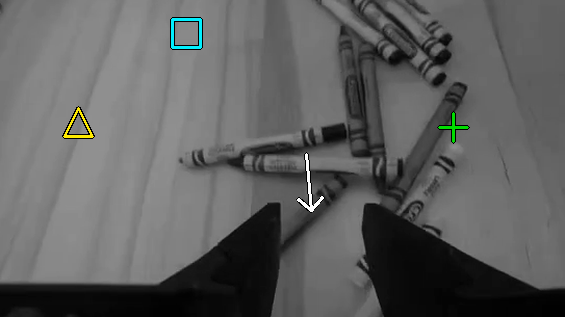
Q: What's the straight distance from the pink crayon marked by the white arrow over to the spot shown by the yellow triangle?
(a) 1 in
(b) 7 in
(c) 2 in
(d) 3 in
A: b
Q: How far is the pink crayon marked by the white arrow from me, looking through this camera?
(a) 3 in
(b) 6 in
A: b
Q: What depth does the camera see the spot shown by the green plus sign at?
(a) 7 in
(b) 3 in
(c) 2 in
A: a
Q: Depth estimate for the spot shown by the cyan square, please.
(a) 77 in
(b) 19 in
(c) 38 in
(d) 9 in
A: d
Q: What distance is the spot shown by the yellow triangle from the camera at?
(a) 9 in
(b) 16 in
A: a
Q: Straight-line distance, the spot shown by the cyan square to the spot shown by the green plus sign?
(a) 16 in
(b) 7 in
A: b
